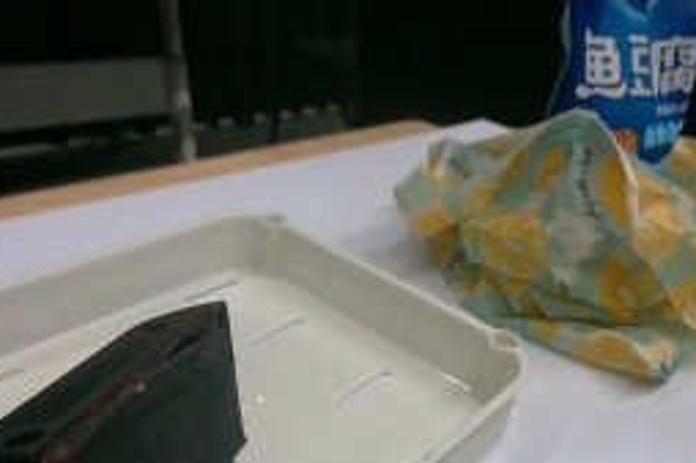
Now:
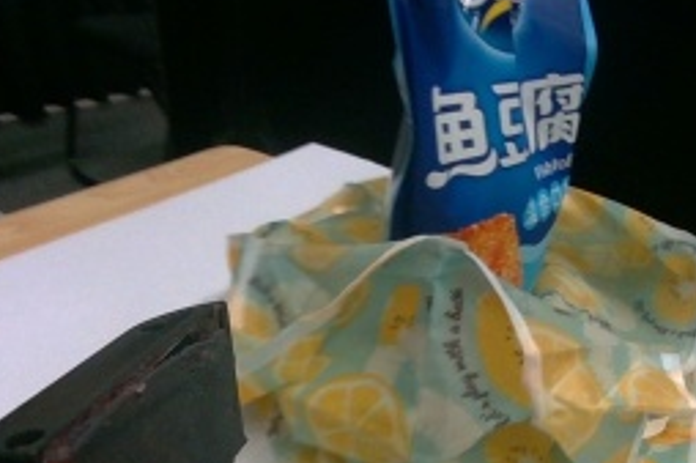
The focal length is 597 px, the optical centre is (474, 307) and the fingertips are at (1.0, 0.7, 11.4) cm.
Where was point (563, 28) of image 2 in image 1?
[687, 4]
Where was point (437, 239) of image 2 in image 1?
[579, 113]
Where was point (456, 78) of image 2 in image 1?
[603, 25]
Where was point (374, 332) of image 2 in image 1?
[529, 185]
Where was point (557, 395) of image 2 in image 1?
[648, 219]
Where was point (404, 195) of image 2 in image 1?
[559, 100]
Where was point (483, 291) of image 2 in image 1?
[607, 151]
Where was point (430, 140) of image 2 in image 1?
[581, 64]
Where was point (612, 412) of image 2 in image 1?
[685, 238]
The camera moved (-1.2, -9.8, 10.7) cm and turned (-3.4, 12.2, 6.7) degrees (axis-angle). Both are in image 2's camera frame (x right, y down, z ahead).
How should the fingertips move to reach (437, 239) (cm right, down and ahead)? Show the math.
Same point in image 1: (579, 113)
Lens distortion: small
Corrected for the turn = (579, 113) rotated by (3.4, -12.2, -6.7) degrees = (426, 72)
Parallax in y = 72 - 239 = -167 px
Pixels from centre = 72 - 307 = -235 px
Depth = (focal length * move down - pixels from centre * move ahead) / parallax = (597 * (-9.8) - (-235) * 10.7) / (-167) = (-5850.6 - (-2514.5)) / (-167) = -3336.1 / (-167) = 20.0 cm
Right of the camera = (x - centre x) * depth / focal length = (437 - 474) * 20.0 / 597 = -1.2 cm
Down from the camera = (y - centre y) * depth / focal length = (239 - 307) * 20.0 / 597 = -2.3 cm
From the fingertips = (right, down, depth) - fingertips = (-1.2, -2.3, 20.0) - (1.0, 0.7, 11.4) = (-2.2, -3.0, 8.6) cm
Between the fingers? no
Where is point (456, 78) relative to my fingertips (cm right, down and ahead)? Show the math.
Same point in image 1: (603, 25)
Lens distortion: small
Corrected for the turn = (603, 25) rotated by (3.4, -12.2, -6.7) degrees = (440, -20)
Parallax in y = -20 - 78 = -98 px
Pixels from centre = -20 - 307 = -327 px
Depth = (focal length * move down - pixels from centre * move ahead) / parallax = (597 * (-9.8) - (-327) * 10.7) / (-98) = (-5850.6 - (-3498.9)) / (-98) = -2351.7 / (-98) = 24.0 cm
Right of the camera = (x - centre x) * depth / focal length = (456 - 474) * 24.0 / 597 = -0.7 cm
Down from the camera = (y - centre y) * depth / focal length = (78 - 307) * 24.0 / 597 = -9.2 cm
From the fingertips = (right, down, depth) - fingertips = (-0.7, -9.2, 24.0) - (1.0, 0.7, 11.4) = (-1.7, -9.9, 12.6) cm
Between the fingers? no
